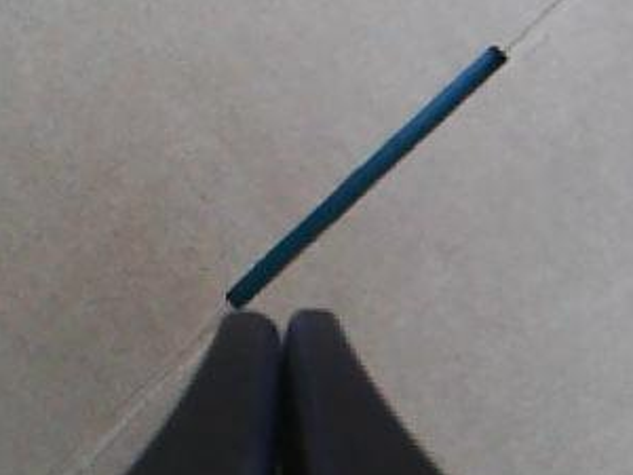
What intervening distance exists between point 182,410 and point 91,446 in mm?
87

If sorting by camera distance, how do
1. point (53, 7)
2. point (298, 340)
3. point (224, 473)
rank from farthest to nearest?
point (53, 7) → point (298, 340) → point (224, 473)

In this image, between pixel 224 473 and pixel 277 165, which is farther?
pixel 277 165

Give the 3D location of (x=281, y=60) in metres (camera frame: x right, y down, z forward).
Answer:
(-0.005, -0.028, 0.162)

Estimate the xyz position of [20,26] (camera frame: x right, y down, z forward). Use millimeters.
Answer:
(-46, -33, 158)

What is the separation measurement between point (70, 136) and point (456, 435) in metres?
0.082

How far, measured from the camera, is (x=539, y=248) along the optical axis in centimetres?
17.4

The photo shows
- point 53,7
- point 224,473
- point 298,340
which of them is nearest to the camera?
point 224,473

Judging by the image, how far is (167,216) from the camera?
168mm

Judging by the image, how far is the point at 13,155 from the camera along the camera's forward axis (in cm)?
16.3

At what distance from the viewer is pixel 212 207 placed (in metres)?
0.168

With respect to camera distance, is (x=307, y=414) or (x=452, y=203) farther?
(x=452, y=203)

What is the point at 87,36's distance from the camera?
15.9 centimetres

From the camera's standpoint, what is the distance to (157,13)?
159 mm

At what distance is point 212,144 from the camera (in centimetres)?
16.5

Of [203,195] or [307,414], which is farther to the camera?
[203,195]

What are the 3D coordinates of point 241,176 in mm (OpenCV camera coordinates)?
(-12, -10, 167)

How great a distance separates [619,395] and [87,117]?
99 mm

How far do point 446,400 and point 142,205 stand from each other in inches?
2.38

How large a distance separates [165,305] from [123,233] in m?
0.014

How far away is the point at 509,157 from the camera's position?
169 millimetres

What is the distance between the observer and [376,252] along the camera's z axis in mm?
172

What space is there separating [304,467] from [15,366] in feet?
0.314
